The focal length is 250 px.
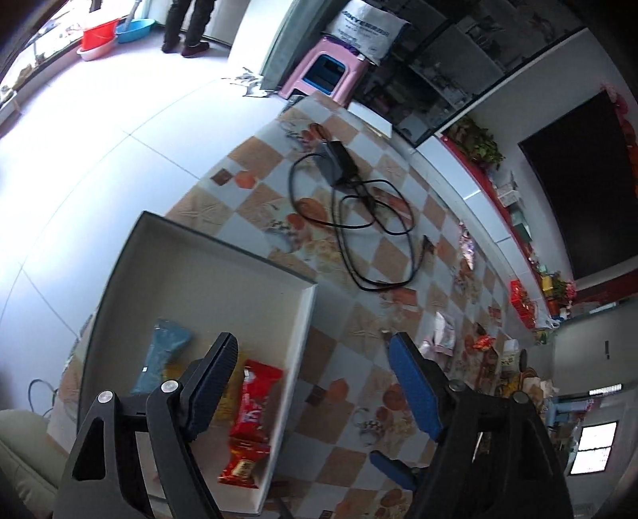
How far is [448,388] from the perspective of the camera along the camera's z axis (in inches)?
2.77

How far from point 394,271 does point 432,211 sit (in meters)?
0.198

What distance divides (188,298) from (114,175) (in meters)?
0.869

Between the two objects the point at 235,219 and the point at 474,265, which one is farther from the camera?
the point at 474,265

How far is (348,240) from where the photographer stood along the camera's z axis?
1.119ft

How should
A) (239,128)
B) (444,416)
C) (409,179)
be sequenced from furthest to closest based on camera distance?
(239,128), (409,179), (444,416)

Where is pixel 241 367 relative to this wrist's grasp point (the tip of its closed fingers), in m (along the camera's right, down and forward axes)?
(-0.072, 0.059, 0.092)

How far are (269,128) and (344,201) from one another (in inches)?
6.52

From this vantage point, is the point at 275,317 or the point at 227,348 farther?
the point at 275,317

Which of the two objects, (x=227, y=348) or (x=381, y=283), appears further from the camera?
(x=381, y=283)

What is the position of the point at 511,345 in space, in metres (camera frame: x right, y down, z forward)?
(0.825, 0.306, 0.743)

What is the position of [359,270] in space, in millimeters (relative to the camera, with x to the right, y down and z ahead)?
(63, -2, 336)

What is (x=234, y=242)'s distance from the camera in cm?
26.6

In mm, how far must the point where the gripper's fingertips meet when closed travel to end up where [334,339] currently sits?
171

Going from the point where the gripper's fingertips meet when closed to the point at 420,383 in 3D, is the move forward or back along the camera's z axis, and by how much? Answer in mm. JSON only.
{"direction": "back", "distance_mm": 53}

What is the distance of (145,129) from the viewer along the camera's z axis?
0.740 metres

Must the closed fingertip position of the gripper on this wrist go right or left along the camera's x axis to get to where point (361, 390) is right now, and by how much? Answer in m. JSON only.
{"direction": "right", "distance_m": 0.062}

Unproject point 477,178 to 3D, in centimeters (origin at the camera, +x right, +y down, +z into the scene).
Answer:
(113.2, -64.7, 133.4)

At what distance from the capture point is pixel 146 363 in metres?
0.177

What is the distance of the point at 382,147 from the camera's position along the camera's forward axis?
435mm

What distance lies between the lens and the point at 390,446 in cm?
28.6

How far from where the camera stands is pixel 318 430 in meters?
0.251

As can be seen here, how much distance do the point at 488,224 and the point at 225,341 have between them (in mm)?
2084

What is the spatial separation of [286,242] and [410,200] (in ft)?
0.920

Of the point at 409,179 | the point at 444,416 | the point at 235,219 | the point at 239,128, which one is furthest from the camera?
the point at 239,128

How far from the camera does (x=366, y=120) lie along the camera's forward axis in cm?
107.5
